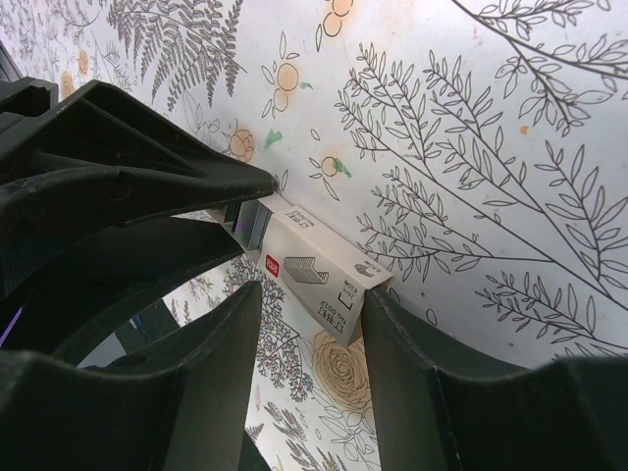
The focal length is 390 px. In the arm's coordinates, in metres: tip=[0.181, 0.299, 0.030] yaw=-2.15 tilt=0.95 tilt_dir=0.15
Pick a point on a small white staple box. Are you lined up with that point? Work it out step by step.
Small white staple box: at (326, 272)
Where the gripper would land if lowered straight down: (315, 287)
Gap right in the image ≈ 0.006 m
Gap up in the image ≈ 0.007 m
Image right, in the arm's axes = (cos(yaw), sin(yaw)) = (cos(-2.15), sin(-2.15)) = (-0.547, -0.837)
Image up, in the arm's axes = (-sin(yaw), cos(yaw)) = (0.837, -0.547)
Move = gap right × image right + gap up × image up = 0.006 × (-0.547, -0.837) + 0.007 × (0.837, -0.547) = (0.003, -0.009) m
Target = tip + move = (0.181, 0.299) + (0.003, -0.009) = (0.184, 0.290) m
Length of the move = √(0.003² + (-0.009)²) = 0.009 m
Lined up (within 0.02 m)? 0.009 < 0.02, so yes
